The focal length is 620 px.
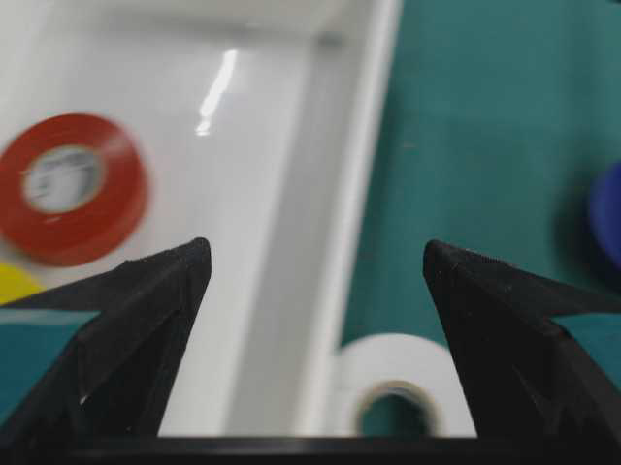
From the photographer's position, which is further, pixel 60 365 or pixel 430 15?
pixel 430 15

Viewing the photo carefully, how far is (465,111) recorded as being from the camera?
1.076ft

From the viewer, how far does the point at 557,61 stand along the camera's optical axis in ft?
1.119

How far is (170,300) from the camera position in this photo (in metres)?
0.136

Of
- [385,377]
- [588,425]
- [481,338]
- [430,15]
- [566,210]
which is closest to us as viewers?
[588,425]

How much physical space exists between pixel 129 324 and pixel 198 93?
0.238m

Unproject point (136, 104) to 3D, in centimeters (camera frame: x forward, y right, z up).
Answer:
(33.0, -8.8, 6.7)

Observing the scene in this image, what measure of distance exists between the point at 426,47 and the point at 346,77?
0.214 feet

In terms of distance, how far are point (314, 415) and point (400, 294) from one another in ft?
0.268

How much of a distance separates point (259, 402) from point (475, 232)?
0.428 feet

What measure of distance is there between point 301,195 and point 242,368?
0.293 ft

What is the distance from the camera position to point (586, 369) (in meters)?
0.088

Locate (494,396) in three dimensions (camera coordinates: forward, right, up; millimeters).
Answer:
(127, 40, -35)

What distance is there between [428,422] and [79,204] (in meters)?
0.181

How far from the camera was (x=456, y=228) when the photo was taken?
11.80 inches

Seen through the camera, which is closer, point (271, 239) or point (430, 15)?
point (271, 239)

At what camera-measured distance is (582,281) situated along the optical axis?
0.943 ft

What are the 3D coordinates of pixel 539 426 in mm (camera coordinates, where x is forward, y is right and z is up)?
(119, 46, -38)

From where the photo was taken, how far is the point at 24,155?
0.962 feet

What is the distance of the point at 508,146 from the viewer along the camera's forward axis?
319mm

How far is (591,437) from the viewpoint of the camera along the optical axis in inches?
3.36

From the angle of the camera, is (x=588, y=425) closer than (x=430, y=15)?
Yes

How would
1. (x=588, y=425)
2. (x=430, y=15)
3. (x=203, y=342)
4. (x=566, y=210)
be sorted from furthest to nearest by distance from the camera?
(x=430, y=15) > (x=566, y=210) > (x=203, y=342) > (x=588, y=425)
